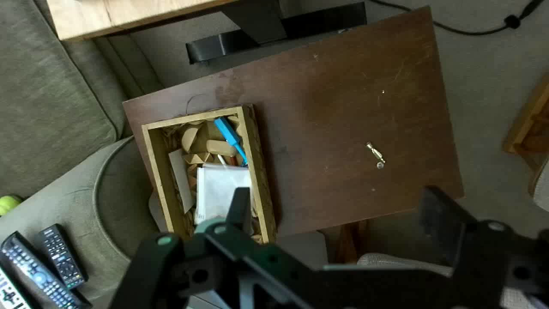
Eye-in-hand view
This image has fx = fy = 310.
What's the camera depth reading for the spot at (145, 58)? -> 45.4 inches.
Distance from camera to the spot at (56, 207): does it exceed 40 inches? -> No.
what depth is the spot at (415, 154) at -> 25.4 inches.
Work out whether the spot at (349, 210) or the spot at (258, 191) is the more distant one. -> The spot at (349, 210).
